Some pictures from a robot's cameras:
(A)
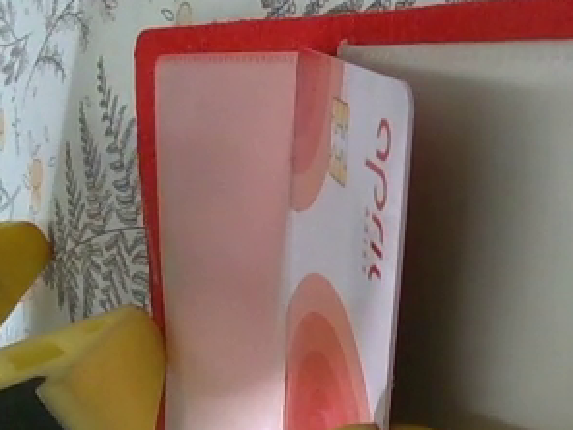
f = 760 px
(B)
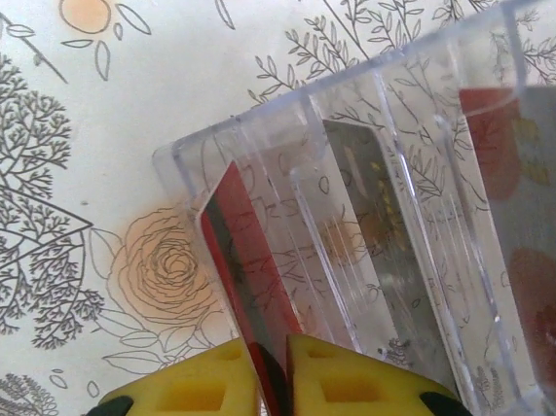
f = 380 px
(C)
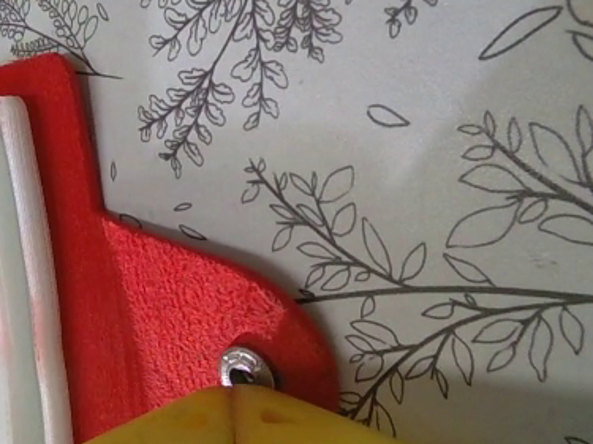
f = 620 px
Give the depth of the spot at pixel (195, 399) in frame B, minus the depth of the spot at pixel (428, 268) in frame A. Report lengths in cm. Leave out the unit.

-2.8

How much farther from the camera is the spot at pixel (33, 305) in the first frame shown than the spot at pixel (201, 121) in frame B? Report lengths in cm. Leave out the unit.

17.2

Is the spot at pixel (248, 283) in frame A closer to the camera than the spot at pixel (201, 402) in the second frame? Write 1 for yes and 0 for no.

0

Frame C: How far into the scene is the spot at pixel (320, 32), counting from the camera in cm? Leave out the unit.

8.2

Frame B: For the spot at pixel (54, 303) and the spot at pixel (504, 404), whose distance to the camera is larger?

spot at pixel (504, 404)

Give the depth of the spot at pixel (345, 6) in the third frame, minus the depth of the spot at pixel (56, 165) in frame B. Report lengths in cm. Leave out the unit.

-2.5

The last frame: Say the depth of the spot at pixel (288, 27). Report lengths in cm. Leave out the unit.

8.5

